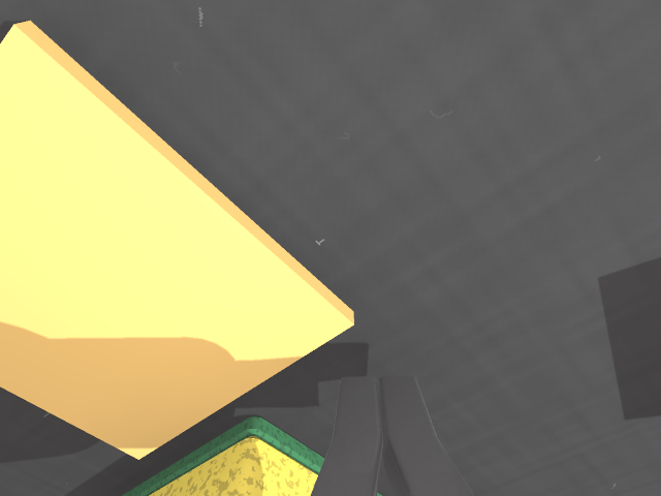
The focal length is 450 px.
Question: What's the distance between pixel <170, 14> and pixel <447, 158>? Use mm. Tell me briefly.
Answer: Roughly 57 mm in a straight line.

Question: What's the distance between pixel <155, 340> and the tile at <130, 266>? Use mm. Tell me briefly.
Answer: Roughly 23 mm in a straight line.

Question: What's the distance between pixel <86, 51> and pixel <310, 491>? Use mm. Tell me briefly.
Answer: Roughly 124 mm in a straight line.

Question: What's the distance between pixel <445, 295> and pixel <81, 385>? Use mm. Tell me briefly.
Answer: Roughly 99 mm in a straight line.

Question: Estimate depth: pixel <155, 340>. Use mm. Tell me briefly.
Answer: Estimated at 112 mm.

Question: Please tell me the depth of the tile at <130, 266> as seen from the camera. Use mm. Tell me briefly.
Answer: About 100 mm from the camera.

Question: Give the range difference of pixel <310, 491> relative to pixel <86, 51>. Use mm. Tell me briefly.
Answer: The gap is 53 mm.

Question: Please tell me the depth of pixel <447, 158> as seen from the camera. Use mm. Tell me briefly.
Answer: Depth: 91 mm.

